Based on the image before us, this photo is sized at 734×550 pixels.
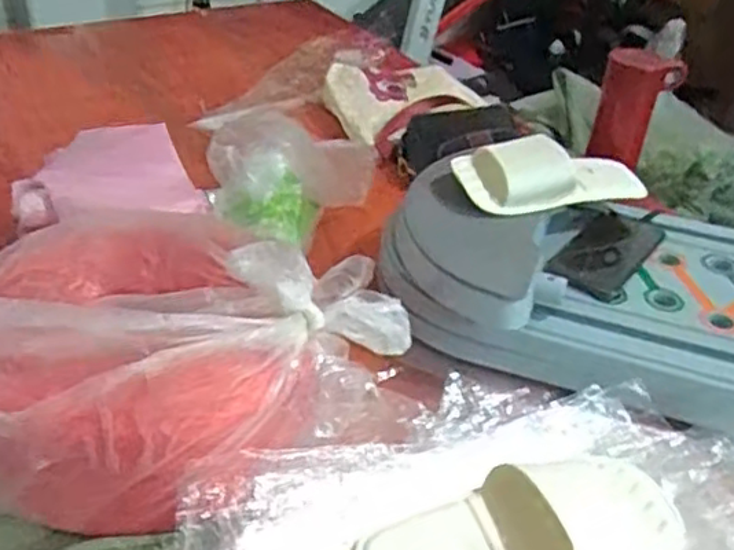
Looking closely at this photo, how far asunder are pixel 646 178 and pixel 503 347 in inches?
34.21

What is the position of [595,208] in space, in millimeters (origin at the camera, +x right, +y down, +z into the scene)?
(254, -74, 845)

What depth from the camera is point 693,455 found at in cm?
62.6

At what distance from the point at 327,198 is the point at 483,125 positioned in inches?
9.90

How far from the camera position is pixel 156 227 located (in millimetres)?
673

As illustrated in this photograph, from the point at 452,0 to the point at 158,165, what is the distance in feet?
4.150

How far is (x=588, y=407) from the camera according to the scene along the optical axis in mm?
660

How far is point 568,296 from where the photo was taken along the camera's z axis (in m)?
0.712

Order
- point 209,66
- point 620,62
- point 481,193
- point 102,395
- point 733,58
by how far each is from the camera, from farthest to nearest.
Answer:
1. point 733,58
2. point 209,66
3. point 620,62
4. point 481,193
5. point 102,395

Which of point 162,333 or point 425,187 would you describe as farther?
point 425,187

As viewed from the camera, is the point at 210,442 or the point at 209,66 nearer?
the point at 210,442

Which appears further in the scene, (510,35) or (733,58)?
(510,35)

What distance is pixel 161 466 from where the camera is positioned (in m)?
0.528

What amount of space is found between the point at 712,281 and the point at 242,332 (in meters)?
0.485

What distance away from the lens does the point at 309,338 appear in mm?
582

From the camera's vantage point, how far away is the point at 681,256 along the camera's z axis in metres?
0.795

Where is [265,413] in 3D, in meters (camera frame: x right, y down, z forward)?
(-0.073, 0.099, 0.548)

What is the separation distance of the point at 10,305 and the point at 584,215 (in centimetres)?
59.5

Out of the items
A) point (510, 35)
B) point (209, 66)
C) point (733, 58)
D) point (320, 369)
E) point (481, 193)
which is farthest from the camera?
point (510, 35)

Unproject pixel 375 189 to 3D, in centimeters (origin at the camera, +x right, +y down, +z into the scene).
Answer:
(1.2, -11.5, 101.6)

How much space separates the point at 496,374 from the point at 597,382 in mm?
94

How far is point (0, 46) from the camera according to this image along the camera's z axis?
1.284 m

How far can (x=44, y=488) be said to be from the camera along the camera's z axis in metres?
0.523
